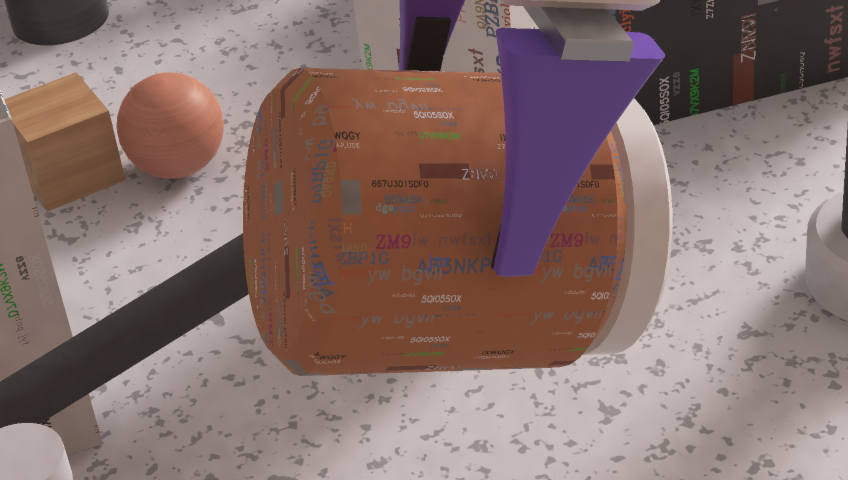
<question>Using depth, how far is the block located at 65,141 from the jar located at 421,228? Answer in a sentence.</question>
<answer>My estimate is 51.4 cm.</answer>
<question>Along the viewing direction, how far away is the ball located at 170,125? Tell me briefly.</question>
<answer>Close to 97.1 cm.</answer>
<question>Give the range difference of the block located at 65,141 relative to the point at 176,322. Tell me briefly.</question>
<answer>About 25.2 cm.</answer>
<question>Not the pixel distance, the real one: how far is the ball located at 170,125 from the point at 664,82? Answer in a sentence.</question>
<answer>The distance is about 26.1 cm.</answer>
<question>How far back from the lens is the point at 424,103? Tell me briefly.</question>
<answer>Close to 52.0 cm.</answer>
